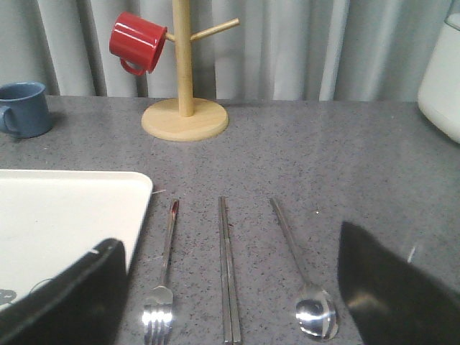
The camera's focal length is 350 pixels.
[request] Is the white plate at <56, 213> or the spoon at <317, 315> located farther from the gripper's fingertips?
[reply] the white plate
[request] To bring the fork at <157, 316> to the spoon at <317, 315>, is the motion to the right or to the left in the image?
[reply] right
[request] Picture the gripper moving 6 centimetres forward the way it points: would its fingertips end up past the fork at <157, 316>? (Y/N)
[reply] N
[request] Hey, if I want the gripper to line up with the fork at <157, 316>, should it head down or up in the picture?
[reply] down
